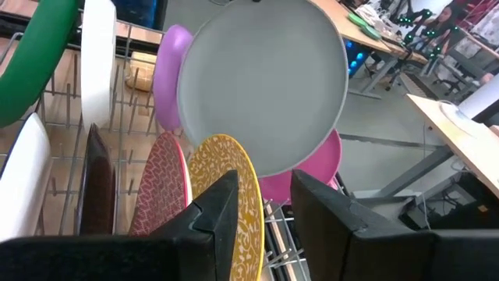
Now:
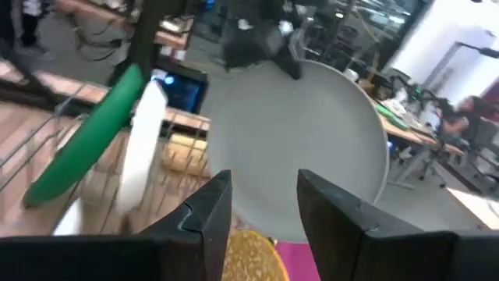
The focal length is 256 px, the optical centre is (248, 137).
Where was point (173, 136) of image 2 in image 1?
[134, 53]
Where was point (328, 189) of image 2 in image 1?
on the gripper
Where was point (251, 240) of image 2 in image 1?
[221, 143]
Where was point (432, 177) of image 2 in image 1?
[397, 87]
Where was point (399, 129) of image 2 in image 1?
[370, 38]
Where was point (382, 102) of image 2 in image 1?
[356, 10]
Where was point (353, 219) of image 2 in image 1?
on the gripper
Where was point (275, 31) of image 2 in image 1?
out of view
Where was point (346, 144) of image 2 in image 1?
[311, 45]
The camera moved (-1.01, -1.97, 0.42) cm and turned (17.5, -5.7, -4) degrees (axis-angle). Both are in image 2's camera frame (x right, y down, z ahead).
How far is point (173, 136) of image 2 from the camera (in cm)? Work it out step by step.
In image 1: (134, 53)
Lens distortion: small
Corrected for the turn = (134, 53) rotated by (-17.5, 5.7, 4) degrees = (171, 129)
Shift in y = 129 - 136 = -7 px, too small to triangulate
Estimated depth ~ 69.8 cm
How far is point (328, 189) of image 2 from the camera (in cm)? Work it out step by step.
In image 1: it moves with the camera, so can't triangulate
Estimated depth ~ 8.6 cm
